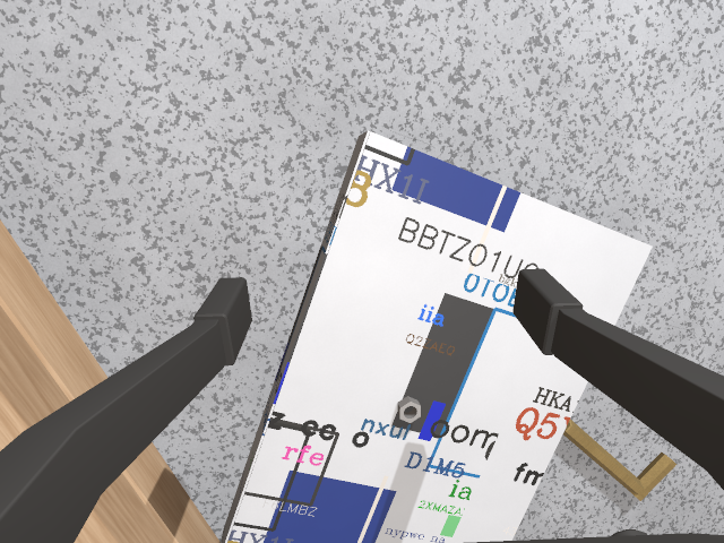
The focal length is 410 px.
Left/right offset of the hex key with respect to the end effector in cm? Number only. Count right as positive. +14.4
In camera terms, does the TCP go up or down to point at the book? down
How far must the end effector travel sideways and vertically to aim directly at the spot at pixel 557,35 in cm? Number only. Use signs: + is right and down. (+8.5, -8.6)
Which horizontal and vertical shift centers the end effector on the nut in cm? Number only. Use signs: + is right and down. (+1.6, +7.3)
